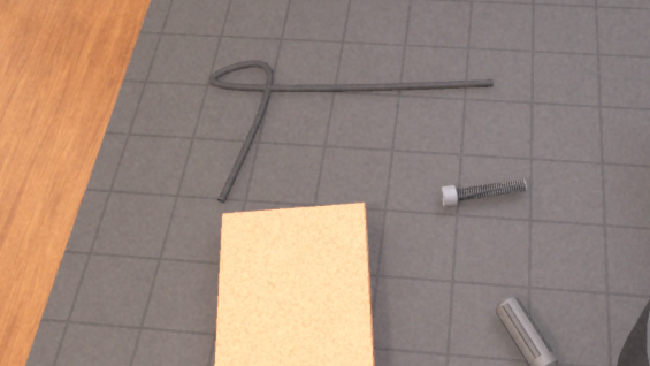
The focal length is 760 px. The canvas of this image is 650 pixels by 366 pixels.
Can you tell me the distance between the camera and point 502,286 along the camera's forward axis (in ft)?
1.72

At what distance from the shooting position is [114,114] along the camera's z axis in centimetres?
64.5

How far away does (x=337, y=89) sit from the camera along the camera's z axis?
2.056 ft

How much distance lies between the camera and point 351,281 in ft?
1.69

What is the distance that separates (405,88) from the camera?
620mm

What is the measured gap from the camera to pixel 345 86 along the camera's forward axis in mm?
625

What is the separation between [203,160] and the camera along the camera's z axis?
611mm

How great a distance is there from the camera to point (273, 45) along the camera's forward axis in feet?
2.18

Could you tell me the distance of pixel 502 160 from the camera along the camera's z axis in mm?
579
